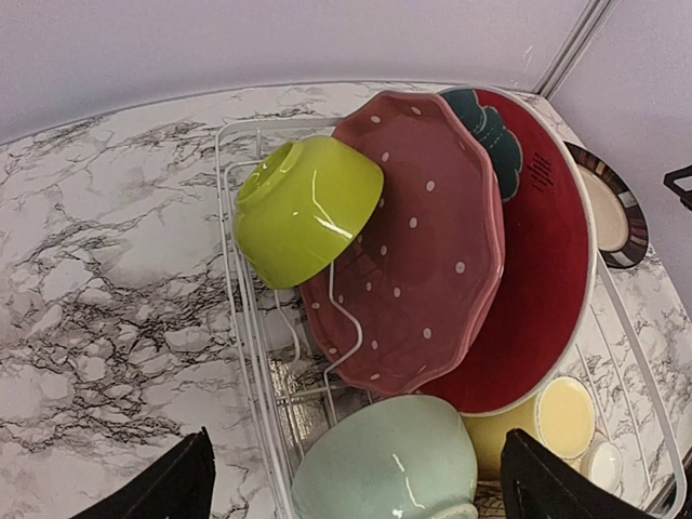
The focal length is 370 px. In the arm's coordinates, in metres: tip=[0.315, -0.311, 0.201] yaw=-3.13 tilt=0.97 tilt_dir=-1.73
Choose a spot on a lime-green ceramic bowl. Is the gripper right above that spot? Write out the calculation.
Lime-green ceramic bowl: pixel (306, 202)
Going straight down, the gripper lands at: (310, 456)
Offset right in the image ≈ -0.014 m
Offset up in the image ≈ 0.130 m
Image right, in the arm's axes = (cos(yaw), sin(yaw)) = (cos(-3.13), sin(-3.13)) = (-1.000, -0.012)
Image up, in the arm's axes = (-sin(yaw), cos(yaw)) = (0.012, -1.000)
Move = offset right × image right + offset up × image up = -0.014 × (-1.000, -0.012) + 0.130 × (0.012, -1.000) = (0.016, -0.130) m
New position = tip + move = (0.315, -0.311) + (0.016, -0.130) = (0.331, -0.441) m
Length of the move = √(0.016² + (-0.130)²) = 0.131 m
Lined up (within 0.02 m)? 0.131 ≥ 0.02, so no
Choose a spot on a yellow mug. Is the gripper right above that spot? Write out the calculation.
Yellow mug: pixel (558, 415)
Going straight down, the gripper lands at: (310, 456)
Offset right in the image ≈ 0.139 m
Offset up in the image ≈ 0.012 m
Image right, in the arm's axes = (cos(yaw), sin(yaw)) = (cos(-3.13), sin(-3.13)) = (-1.000, -0.012)
Image up, in the arm's axes = (-sin(yaw), cos(yaw)) = (0.012, -1.000)
Move = offset right × image right + offset up × image up = 0.139 × (-1.000, -0.012) + 0.012 × (0.012, -1.000) = (-0.139, -0.014) m
New position = tip + move = (0.315, -0.311) + (-0.139, -0.014) = (0.176, -0.325) m
Length of the move = √((-0.139)² + (-0.014)²) = 0.140 m
Lined up (within 0.02 m)? 0.140 ≥ 0.02, so no
